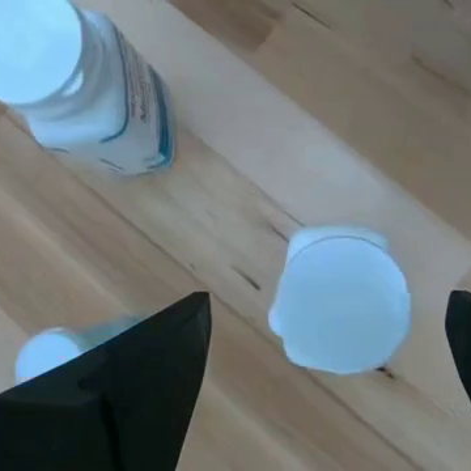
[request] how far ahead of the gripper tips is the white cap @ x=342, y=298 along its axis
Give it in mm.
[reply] 11 millimetres
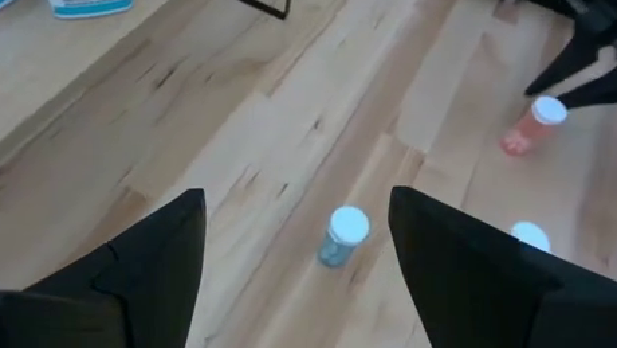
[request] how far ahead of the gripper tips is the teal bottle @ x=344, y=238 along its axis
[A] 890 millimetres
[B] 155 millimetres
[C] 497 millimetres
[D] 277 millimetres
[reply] B
